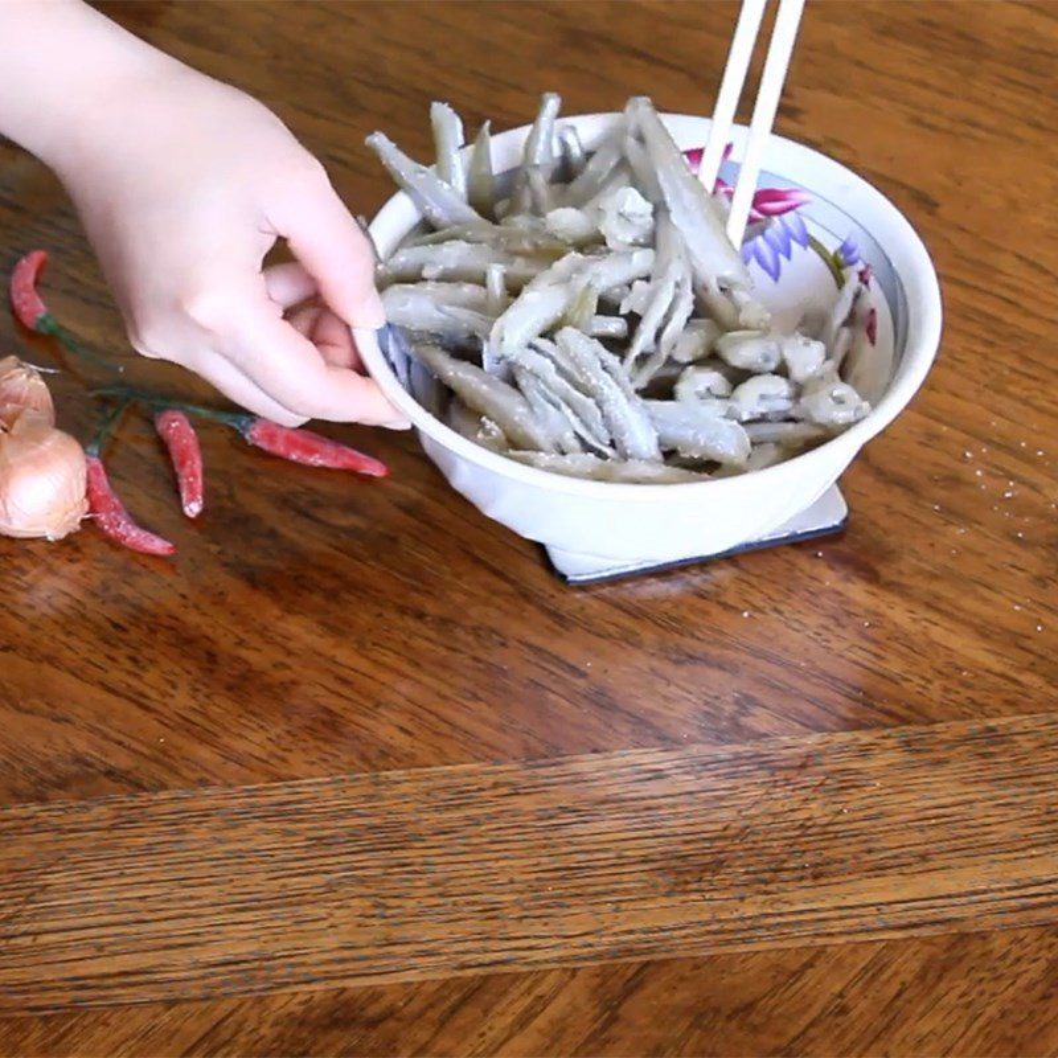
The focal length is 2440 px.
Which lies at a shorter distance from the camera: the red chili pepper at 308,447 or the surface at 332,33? The red chili pepper at 308,447
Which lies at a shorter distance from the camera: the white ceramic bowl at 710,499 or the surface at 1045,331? The white ceramic bowl at 710,499
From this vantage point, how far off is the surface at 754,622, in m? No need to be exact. 0.80 m
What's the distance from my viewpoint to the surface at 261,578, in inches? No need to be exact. 32 in
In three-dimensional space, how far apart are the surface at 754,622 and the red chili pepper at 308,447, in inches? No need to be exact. 7 in
